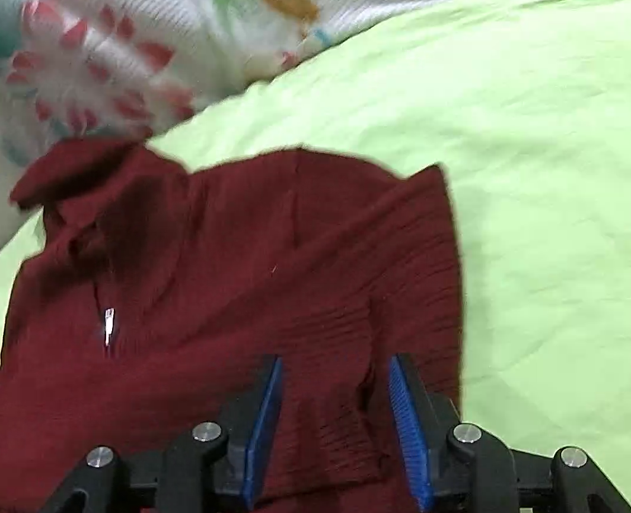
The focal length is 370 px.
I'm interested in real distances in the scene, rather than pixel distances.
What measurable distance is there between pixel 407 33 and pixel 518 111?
0.464ft

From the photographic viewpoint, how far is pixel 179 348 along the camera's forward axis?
8.10 inches

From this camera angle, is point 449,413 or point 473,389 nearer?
point 449,413

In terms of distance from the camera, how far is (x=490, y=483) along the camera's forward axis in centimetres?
5.7

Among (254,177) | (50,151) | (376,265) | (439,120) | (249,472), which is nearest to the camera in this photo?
(249,472)

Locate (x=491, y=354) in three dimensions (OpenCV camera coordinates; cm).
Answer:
(7.2, 4.0, 13.3)

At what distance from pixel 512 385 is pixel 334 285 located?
0.303ft

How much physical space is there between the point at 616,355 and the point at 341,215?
0.484ft

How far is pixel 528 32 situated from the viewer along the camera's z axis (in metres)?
0.210

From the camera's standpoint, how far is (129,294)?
0.249 metres

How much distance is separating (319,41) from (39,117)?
0.328 meters

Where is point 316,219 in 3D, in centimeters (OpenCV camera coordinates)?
(0.1, -2.0, 19.7)

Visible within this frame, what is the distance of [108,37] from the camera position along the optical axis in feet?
0.878

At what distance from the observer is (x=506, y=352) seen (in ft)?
0.429

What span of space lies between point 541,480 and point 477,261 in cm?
11.0

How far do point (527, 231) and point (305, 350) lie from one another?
11.8 cm

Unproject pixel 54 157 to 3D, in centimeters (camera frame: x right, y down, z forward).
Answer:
(-29.1, -11.2, 31.8)

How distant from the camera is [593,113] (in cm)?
15.8

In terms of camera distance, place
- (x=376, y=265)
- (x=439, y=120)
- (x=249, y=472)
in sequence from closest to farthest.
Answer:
(x=249, y=472) < (x=376, y=265) < (x=439, y=120)

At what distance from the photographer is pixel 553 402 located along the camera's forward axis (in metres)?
0.110

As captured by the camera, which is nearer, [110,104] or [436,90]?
[436,90]

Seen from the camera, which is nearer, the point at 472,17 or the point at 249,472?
the point at 249,472

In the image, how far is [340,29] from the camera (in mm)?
297
